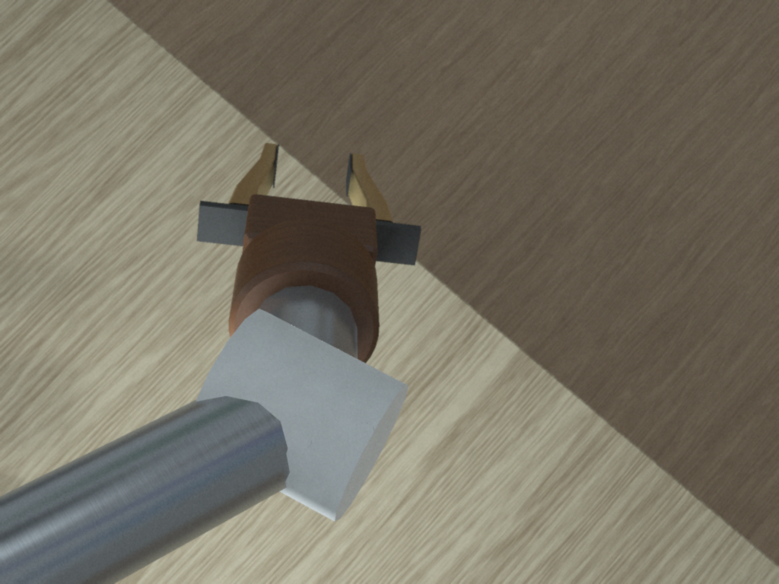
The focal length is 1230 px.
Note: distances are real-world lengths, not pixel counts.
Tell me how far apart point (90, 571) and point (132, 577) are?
0.527 meters

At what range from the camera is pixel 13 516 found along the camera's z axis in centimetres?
46.4

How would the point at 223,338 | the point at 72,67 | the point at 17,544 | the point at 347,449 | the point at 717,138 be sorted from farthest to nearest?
the point at 717,138 → the point at 72,67 → the point at 223,338 → the point at 347,449 → the point at 17,544

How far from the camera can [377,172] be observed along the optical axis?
1867 millimetres

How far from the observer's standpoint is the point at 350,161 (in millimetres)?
770

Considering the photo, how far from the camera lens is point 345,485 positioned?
0.509m

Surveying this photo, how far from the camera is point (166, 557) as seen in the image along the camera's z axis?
3.214 feet

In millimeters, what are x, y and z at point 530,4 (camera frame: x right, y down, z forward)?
(225, -458, 1955)

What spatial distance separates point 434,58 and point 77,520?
1539 millimetres

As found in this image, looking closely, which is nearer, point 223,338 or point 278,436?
point 278,436

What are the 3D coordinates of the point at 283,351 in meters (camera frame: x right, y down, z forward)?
(-0.045, 0.026, 0.524)

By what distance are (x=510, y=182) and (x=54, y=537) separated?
1.455 m

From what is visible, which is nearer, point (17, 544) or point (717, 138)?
point (17, 544)

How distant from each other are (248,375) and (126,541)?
0.280 feet

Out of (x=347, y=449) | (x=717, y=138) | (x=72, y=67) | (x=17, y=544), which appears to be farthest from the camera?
(x=717, y=138)

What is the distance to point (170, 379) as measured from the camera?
1.025 meters

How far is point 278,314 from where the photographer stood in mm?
575

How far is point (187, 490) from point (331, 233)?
179 mm

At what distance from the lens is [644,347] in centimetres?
177.8

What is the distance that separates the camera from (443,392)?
3.346 feet

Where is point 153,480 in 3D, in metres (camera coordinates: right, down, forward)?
(-0.093, 0.074, 0.484)

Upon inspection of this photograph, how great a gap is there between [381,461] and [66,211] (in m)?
0.353
